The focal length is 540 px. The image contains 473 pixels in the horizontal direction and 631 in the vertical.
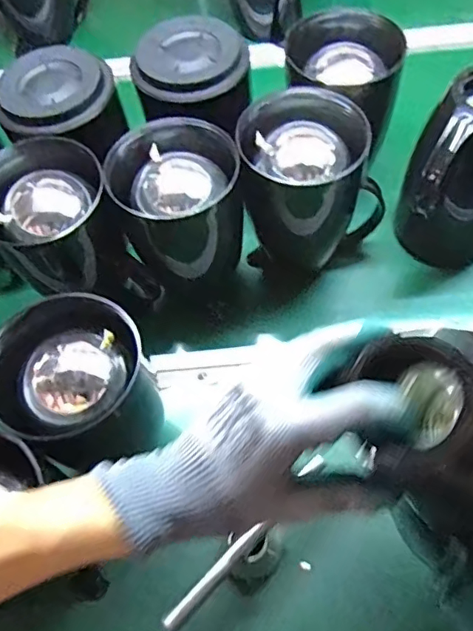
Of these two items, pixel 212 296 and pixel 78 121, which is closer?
pixel 78 121

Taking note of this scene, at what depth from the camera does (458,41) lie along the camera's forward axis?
875mm

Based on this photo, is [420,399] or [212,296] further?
[212,296]

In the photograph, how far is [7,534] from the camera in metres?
0.280

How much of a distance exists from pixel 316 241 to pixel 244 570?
37.2cm

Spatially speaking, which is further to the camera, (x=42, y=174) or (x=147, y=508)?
(x=42, y=174)

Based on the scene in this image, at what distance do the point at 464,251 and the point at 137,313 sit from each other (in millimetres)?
407

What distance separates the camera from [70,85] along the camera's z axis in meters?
0.597

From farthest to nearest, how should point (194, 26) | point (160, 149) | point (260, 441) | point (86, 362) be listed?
point (194, 26)
point (160, 149)
point (86, 362)
point (260, 441)

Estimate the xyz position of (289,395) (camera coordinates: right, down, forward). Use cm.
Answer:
(2.9, 4.4, 28.5)

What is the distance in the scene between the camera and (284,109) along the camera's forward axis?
0.569 m

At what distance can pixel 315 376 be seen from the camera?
29.2cm

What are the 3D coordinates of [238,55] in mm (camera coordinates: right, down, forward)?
(4, -266, 596)

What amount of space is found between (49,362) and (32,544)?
0.664 ft

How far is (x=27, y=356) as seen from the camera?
46.5cm

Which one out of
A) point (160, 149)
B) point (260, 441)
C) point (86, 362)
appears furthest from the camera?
point (160, 149)

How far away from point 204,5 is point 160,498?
1.021 m

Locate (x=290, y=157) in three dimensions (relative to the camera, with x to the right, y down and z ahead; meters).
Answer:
(0.058, -0.158, 0.574)

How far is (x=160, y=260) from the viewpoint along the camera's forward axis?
623 mm

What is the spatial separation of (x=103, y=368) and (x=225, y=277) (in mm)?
217

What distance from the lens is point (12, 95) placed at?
0.597 metres

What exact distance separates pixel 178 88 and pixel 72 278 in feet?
0.765

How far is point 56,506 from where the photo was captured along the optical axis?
29.3 cm
